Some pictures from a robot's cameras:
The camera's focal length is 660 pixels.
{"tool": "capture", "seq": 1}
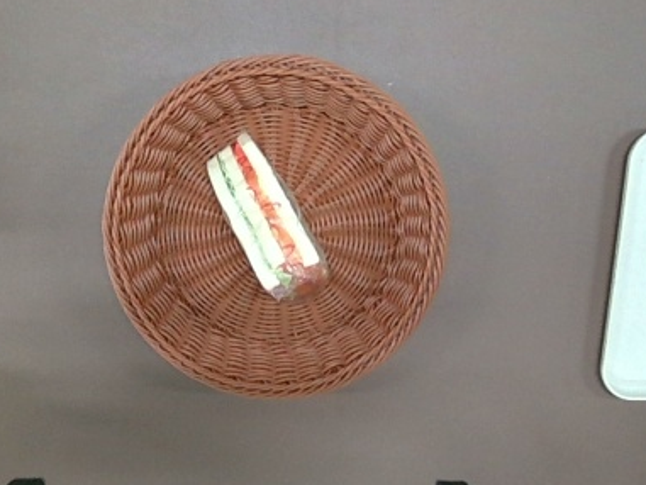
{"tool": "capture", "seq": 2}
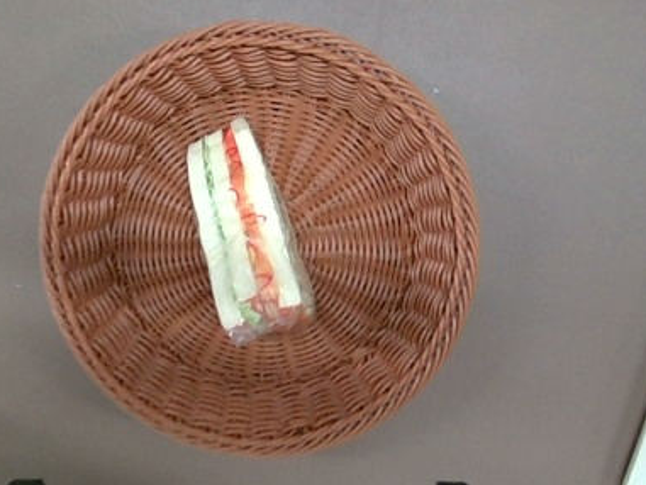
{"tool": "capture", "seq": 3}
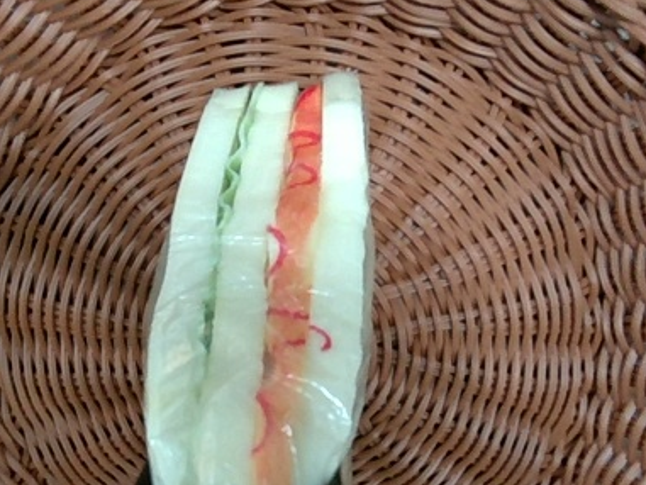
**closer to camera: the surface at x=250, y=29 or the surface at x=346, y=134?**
The surface at x=346, y=134

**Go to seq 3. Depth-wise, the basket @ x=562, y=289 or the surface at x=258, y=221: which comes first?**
The surface at x=258, y=221

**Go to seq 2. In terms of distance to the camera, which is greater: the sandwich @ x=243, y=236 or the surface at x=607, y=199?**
The surface at x=607, y=199

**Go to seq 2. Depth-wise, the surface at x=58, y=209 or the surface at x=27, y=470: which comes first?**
The surface at x=58, y=209

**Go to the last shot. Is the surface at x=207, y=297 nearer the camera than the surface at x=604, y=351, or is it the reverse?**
The surface at x=207, y=297

